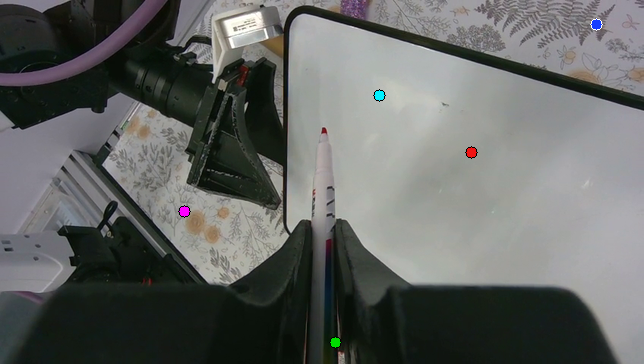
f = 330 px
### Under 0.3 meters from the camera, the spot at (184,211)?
No

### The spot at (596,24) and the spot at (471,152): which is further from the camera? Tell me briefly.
The spot at (596,24), I'd say.

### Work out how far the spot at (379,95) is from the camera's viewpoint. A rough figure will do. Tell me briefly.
Close to 0.26 meters.

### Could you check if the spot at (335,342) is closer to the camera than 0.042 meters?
No

